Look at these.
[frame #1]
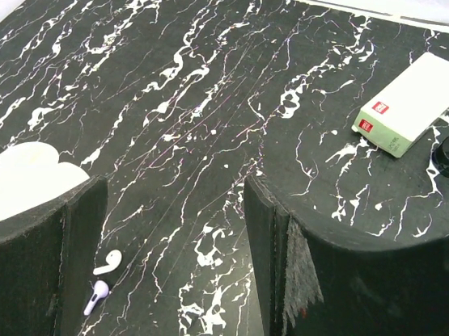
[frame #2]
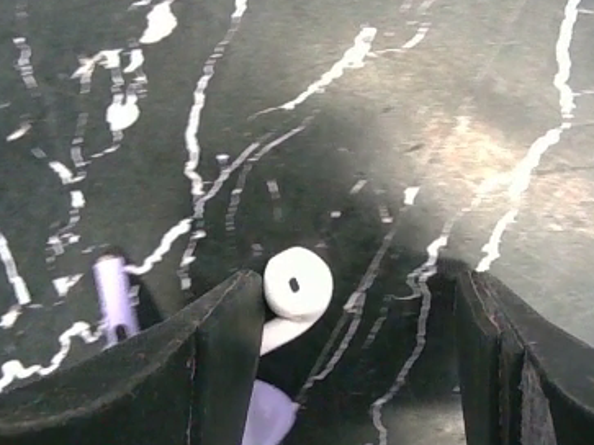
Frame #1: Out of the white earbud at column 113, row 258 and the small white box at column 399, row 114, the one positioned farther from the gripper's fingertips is the small white box.
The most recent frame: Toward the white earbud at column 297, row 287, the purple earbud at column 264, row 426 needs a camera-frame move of 7 mm to the right, 32 mm up and 1 mm forward.
